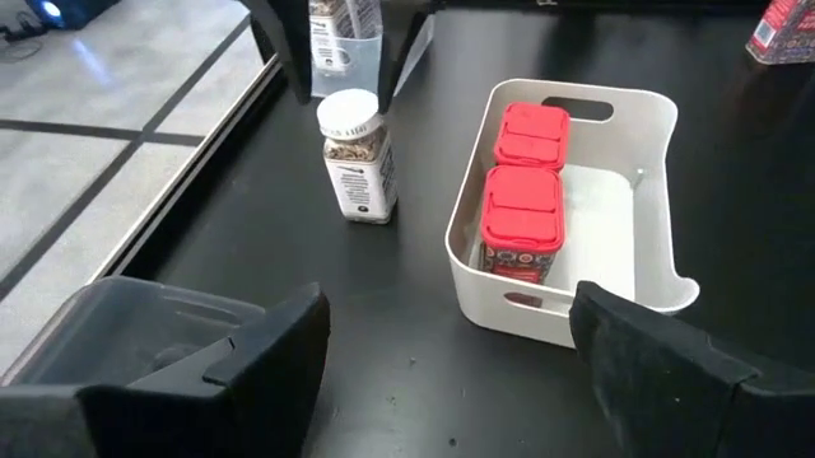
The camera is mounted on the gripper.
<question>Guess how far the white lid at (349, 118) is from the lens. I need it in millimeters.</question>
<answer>283 mm</answer>
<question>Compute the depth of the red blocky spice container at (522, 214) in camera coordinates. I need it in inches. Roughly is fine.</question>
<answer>10 in</answer>
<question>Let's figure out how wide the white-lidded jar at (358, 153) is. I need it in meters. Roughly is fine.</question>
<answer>0.05 m</answer>
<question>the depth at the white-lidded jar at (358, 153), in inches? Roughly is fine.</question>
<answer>12 in</answer>
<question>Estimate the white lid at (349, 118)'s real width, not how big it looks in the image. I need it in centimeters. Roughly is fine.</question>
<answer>4 cm</answer>
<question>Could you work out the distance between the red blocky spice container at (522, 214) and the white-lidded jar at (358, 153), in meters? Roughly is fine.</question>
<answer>0.13 m</answer>
